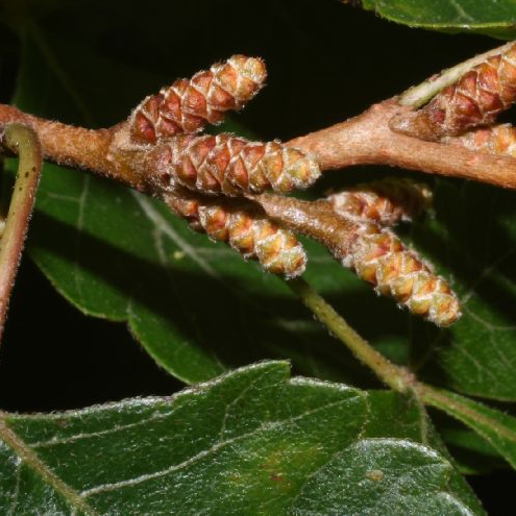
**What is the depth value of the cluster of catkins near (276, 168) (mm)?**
around 117 mm

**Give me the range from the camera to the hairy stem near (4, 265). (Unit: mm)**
around 123 mm

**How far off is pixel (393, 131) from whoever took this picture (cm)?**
around 13 cm

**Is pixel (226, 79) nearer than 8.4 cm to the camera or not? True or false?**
false

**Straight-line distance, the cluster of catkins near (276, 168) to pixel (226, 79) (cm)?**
around 1 cm

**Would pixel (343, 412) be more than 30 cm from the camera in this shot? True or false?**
false

